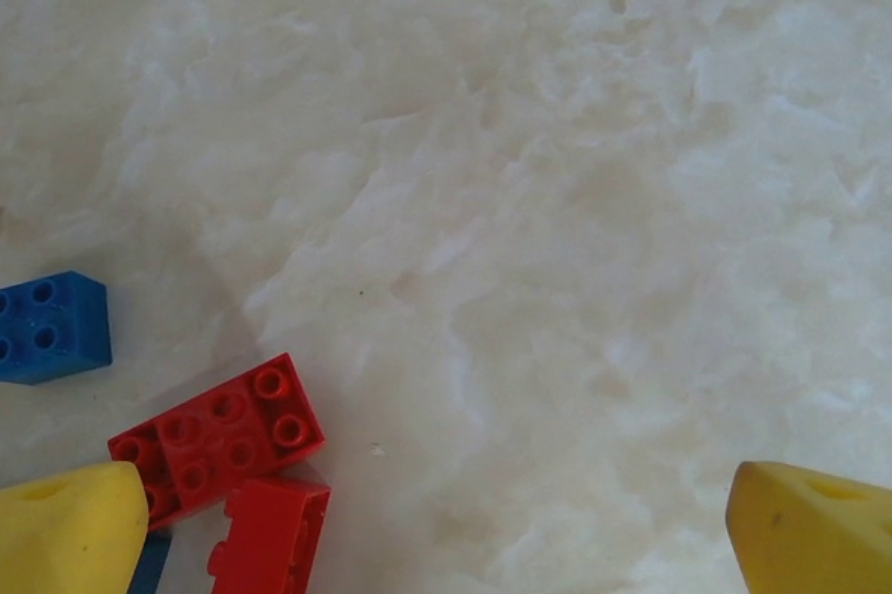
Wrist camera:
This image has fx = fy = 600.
1. Taking error as where the robot ended minus where it should be, in image x increasing rightward: if it should be at the red brick @ 224,434 but ended at the square blue brick @ 49,327, is the error positive or negative?
Negative
2. Rotating the image by a full turn, which half holds the square blue brick @ 49,327, left or right?
Left
